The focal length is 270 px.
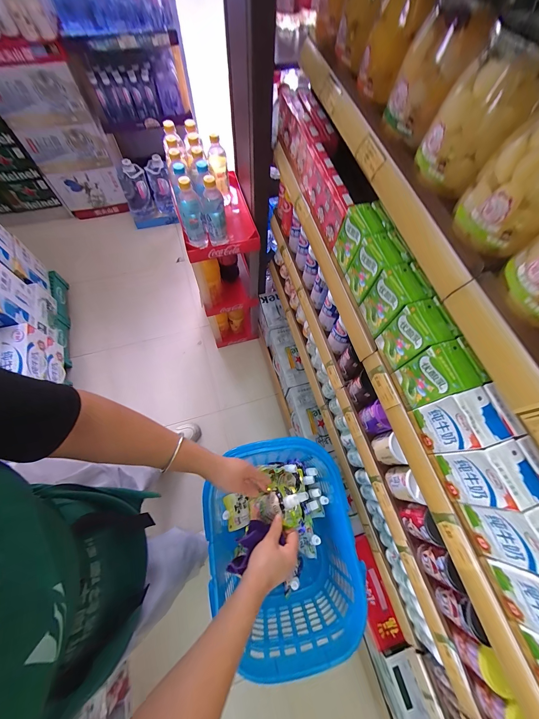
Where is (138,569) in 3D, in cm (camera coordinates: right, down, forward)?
(-24.9, 39.9, 51.1)

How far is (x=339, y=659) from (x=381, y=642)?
47.6cm

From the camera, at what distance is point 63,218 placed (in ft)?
5.876

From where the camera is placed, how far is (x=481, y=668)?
41.5 cm

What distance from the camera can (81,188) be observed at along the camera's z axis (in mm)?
1621

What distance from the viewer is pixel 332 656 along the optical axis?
48.9 centimetres

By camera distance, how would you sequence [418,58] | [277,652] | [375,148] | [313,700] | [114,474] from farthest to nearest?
[313,700] > [114,474] > [277,652] > [375,148] > [418,58]

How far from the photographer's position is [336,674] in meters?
1.070

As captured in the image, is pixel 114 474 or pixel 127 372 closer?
pixel 114 474

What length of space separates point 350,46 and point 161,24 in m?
1.393

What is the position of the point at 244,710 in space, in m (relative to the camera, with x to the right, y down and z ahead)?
(-0.099, 1.360, 1.043)

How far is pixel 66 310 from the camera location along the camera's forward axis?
1.537m

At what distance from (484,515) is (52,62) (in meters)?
1.889

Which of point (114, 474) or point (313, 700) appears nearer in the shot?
point (114, 474)

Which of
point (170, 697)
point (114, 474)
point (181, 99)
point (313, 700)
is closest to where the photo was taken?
point (170, 697)

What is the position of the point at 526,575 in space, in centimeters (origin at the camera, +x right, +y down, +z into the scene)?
(28.1, 23.6, 29.4)

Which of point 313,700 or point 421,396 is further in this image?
point 313,700

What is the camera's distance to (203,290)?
108.4cm

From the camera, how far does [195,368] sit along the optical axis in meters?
1.522

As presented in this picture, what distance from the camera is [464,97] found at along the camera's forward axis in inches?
11.34

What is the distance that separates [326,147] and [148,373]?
1333mm

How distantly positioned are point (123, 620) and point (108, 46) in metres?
1.903

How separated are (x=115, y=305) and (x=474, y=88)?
1684mm
